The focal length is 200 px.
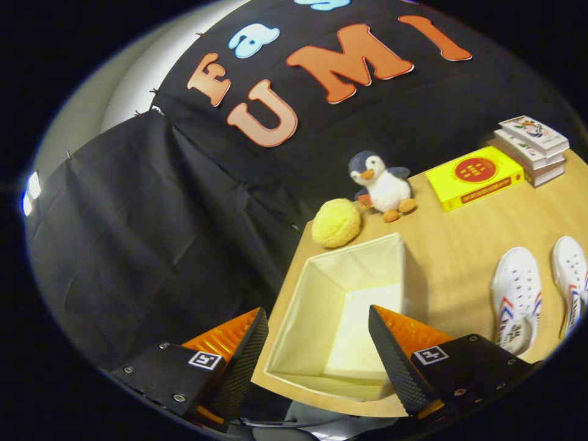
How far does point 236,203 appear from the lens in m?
1.017

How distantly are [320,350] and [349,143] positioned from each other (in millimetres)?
757

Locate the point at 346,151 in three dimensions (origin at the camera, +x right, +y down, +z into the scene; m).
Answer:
(0.199, -0.313, 0.729)

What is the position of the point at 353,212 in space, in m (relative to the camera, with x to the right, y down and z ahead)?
(0.172, -0.028, 0.563)

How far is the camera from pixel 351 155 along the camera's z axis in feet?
2.403

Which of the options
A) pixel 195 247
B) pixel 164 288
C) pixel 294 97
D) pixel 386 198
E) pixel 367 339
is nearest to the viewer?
pixel 367 339

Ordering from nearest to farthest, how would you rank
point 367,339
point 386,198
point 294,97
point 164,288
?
point 367,339 < point 386,198 < point 294,97 < point 164,288

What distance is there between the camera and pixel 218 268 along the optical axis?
35.48 inches

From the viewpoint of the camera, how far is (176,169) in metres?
0.900

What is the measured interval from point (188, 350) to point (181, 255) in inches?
34.95

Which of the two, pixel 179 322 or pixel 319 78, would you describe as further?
pixel 179 322

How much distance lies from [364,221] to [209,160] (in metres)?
0.868

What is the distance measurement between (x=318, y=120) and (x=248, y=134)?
340 mm

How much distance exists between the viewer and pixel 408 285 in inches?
9.16

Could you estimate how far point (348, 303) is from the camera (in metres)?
0.405

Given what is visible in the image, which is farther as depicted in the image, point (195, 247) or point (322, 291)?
point (195, 247)

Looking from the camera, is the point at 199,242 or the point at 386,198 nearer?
the point at 386,198

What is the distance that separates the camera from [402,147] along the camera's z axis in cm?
61.7

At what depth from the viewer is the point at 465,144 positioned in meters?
0.476

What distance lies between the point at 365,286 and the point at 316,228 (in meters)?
0.259

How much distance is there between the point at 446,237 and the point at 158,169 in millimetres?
1224

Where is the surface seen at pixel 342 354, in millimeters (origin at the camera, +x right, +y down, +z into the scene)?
(87, 303, 305)

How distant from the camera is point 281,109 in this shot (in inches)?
26.97
